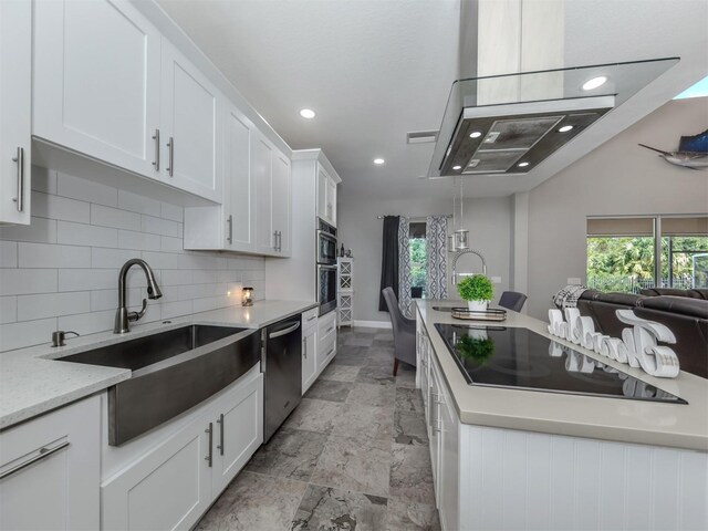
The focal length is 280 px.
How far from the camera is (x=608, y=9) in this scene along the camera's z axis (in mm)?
1422

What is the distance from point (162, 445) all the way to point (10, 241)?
974mm

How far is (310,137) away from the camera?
291 cm

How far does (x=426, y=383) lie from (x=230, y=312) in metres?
1.53

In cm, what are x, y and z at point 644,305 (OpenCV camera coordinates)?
(267, 37, 253)

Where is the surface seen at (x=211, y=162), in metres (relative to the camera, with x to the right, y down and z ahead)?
(-0.89, -0.65, 1.73)

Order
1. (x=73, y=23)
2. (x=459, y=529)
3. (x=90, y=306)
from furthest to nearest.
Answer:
(x=90, y=306)
(x=73, y=23)
(x=459, y=529)

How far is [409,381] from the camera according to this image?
2.96m

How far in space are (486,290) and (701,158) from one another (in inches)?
215

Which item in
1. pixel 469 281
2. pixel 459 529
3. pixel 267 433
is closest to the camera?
pixel 459 529

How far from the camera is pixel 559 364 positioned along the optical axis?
1.03m

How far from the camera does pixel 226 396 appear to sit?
1389 millimetres

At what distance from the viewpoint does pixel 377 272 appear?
19.0ft

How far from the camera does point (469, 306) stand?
88.3 inches

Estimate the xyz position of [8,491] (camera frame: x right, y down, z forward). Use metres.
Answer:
(-0.77, 0.50, 0.61)

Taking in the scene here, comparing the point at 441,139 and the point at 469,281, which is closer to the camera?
the point at 441,139

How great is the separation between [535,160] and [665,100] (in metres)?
1.76

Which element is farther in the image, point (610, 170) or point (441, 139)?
point (610, 170)

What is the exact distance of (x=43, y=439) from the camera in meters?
0.68

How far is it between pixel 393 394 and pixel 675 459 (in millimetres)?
2198

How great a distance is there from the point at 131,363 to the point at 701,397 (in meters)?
2.14

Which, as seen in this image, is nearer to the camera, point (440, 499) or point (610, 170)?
point (440, 499)

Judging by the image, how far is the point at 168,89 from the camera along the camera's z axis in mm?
1390
